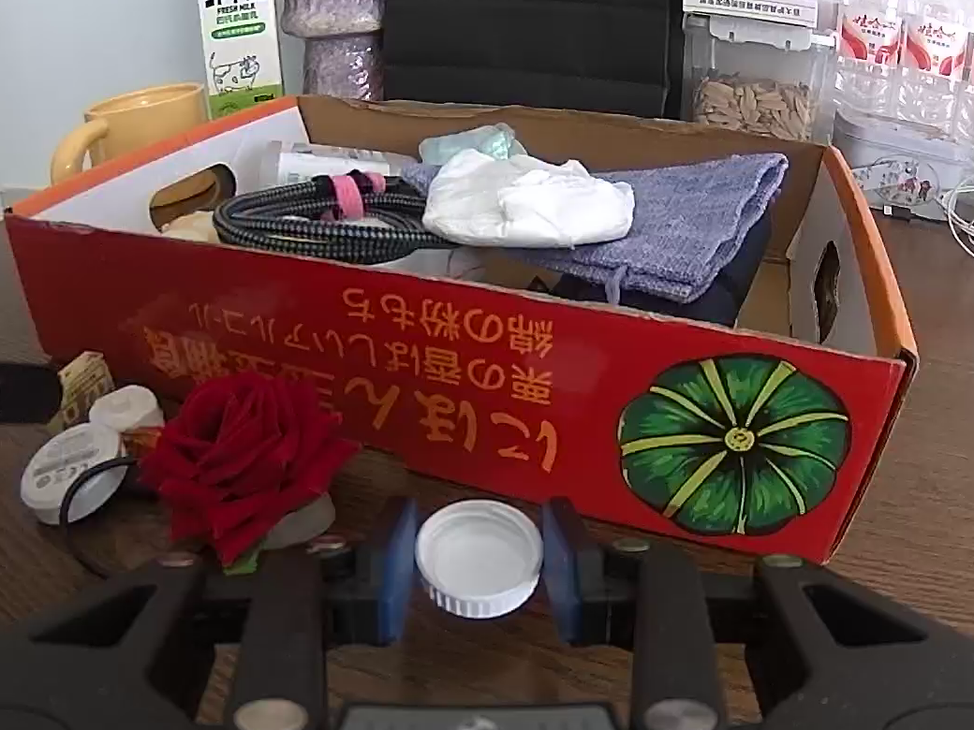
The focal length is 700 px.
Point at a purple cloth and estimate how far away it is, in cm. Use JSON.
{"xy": [693, 212], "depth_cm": 23.7}
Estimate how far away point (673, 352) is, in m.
0.158
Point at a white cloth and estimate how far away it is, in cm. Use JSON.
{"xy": [522, 199], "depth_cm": 22.3}
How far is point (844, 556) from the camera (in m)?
0.180
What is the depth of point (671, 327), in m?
0.155
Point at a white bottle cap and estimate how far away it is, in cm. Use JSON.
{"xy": [131, 407], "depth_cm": 22.8}
